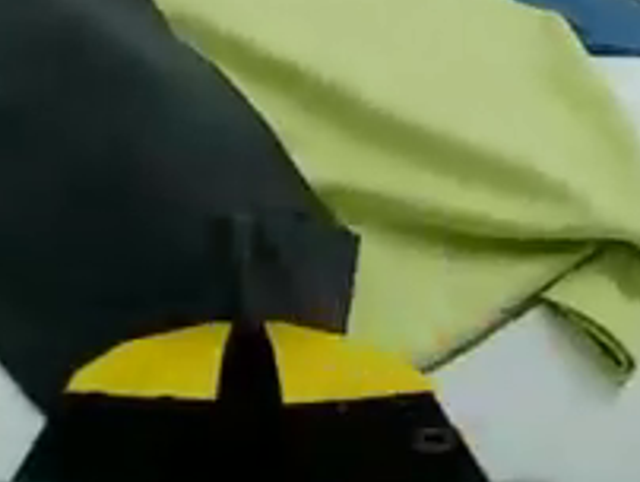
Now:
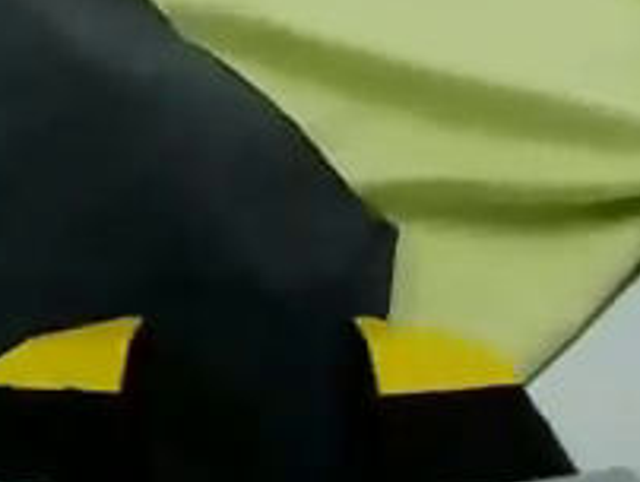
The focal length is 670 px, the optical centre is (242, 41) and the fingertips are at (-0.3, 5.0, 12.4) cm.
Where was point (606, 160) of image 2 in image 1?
[517, 205]
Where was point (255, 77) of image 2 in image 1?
[238, 81]
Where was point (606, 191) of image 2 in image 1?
[514, 230]
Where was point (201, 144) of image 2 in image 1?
[190, 124]
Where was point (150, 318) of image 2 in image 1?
[137, 284]
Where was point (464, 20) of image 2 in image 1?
[412, 76]
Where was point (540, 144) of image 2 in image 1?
[463, 182]
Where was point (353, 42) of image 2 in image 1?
[320, 72]
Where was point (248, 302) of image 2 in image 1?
[213, 276]
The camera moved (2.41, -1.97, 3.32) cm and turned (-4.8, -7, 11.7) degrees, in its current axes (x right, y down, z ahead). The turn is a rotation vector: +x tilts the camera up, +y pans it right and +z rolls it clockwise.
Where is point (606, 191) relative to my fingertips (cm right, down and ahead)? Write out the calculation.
In image 1: (514, 230)
Lens distortion: too large to triangulate
Depth by eye ≈ 17.9 cm
Right of the camera ≈ 11.1 cm
Down from the camera ≈ 4.6 cm
From the fingertips = (right, down, depth) - fingertips = (11.1, 4.6, 17.9) - (-0.3, 5.0, 12.4) = (11.4, -0.4, 5.5) cm
Between the fingers? no
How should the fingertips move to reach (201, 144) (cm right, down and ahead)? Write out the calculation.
In image 1: (190, 124)
Lens distortion: small
Without the rotation = (190, 124) rotated by (4.8, 7, -11.7) degrees = (284, 68)
Disparity in x = 284 - 201 = 83 px
Pixels from centre = 284 - 242 = 42 px
Depth = (focal length · move right - pixels from centre · move ahead) / disparity = (670 · 2.41 - 42 · 3.32) / 83 = (1614.7 - 139.44) / 83 = 1475.26 / 83 = 17.8 cm
Right of the camera = (x - centre x) · depth / focal length = (201 - 242) · 17.8 / 670 = -1.1 cm
Down from the camera = (y - centre y) · depth / focal length = (144 - 41) · 17.8 / 670 = 2.7 cm
From the fingertips = (right, down, depth) - fingertips = (-1.1, 2.7, 17.8) - (-0.3, 5.0, 12.4) = (-0.8, -2.3, 5.4) cm
Between the fingers? no
